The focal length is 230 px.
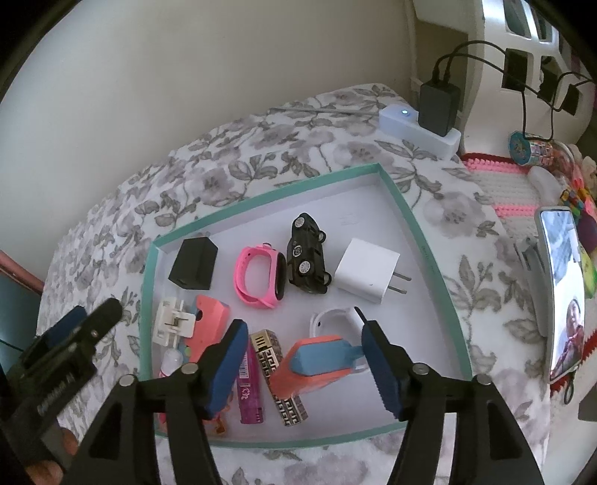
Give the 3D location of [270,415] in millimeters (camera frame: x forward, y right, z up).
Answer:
(162, -27, -128)

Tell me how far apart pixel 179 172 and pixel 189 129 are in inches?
5.99

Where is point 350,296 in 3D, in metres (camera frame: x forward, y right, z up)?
(0.191, 0.040, -0.028)

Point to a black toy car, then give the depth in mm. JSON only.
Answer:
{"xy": [308, 257], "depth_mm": 182}

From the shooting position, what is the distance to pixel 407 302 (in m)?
0.176

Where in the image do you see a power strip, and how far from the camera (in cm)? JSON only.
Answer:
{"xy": [413, 134], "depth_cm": 24.2}

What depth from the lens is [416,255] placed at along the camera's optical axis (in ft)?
0.611

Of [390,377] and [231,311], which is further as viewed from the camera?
[231,311]

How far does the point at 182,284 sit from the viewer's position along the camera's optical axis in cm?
22.4

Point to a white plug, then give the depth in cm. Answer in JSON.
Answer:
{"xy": [368, 271], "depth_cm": 16.9}

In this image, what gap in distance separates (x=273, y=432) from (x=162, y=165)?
518 mm

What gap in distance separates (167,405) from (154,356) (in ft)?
0.665

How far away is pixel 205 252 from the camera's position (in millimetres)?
223

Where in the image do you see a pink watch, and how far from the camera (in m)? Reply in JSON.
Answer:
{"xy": [261, 276], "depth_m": 0.220}

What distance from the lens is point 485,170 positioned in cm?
22.2

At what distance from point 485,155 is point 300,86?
37.8 cm

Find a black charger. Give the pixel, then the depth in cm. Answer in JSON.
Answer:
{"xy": [194, 263], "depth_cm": 21.4}

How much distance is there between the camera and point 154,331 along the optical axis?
19.2cm

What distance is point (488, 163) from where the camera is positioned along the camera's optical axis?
22.2 cm

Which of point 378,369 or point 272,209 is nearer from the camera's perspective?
point 378,369

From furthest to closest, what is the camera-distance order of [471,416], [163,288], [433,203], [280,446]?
[163,288] → [433,203] → [280,446] → [471,416]

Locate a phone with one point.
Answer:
(563,291)

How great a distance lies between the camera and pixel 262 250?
0.708 ft
